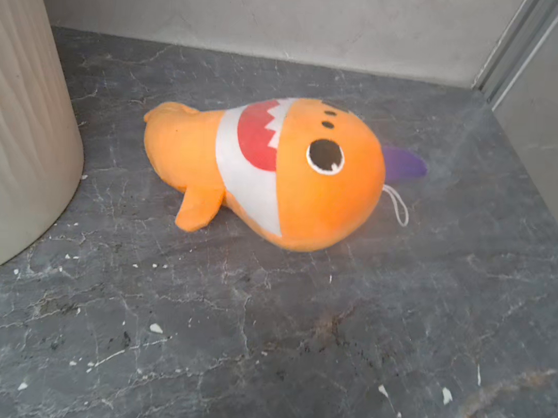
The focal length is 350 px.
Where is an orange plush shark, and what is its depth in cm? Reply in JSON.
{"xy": [278, 169], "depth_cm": 21.6}
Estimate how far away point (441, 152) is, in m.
0.40
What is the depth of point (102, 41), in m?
0.40
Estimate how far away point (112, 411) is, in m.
0.20
